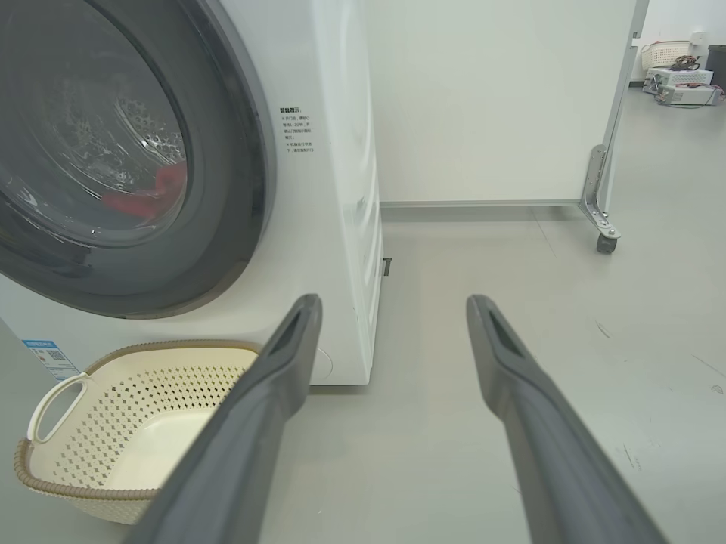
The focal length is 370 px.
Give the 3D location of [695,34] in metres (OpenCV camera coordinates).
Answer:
(1.938, -1.391, 1.996)

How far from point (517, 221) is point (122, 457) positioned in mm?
989

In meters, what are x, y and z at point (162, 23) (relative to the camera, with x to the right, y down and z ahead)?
(-0.159, -0.198, 0.295)

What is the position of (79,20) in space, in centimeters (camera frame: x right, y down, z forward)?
(-25.0, -22.2, 32.5)

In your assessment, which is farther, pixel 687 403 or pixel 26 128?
pixel 687 403

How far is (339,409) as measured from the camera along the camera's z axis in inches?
22.71

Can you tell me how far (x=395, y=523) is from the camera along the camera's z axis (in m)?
0.44

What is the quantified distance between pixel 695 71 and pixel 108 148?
9.233 feet

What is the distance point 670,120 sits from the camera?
165.3cm

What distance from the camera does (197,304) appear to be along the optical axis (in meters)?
0.46

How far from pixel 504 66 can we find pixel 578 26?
15.3cm

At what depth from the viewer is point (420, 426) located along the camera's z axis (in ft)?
1.79

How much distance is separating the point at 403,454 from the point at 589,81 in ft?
2.73

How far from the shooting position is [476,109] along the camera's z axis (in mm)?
839

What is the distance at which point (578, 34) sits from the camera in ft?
2.35

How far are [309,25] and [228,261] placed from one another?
24.4 centimetres

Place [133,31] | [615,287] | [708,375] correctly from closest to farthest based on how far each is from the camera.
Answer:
[133,31] → [708,375] → [615,287]

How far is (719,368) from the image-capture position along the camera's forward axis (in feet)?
1.87

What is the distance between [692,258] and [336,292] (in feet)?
2.83

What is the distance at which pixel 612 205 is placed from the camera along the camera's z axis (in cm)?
104.6

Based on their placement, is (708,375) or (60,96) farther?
(708,375)

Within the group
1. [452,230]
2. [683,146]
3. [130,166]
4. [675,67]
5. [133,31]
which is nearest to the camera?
[133,31]

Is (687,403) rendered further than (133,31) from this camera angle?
Yes
